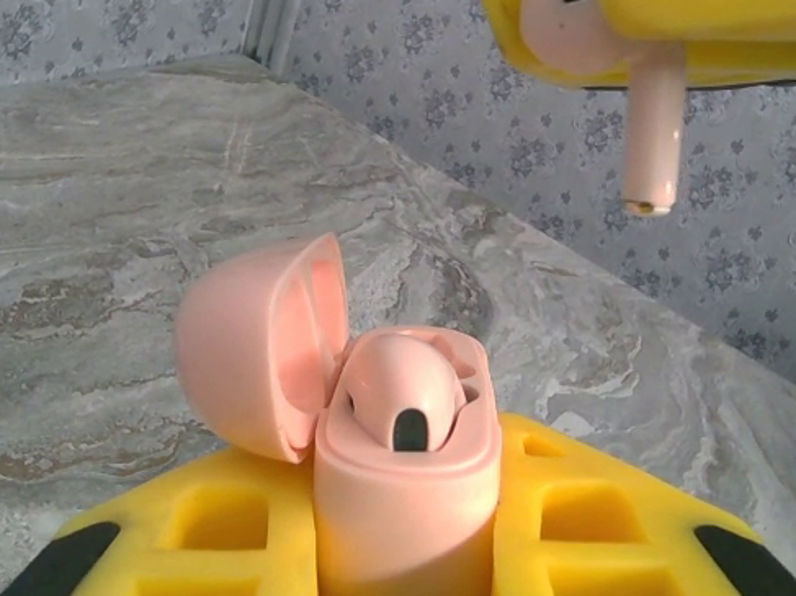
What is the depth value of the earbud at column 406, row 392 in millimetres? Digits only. 59
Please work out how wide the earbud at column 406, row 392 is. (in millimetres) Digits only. 12
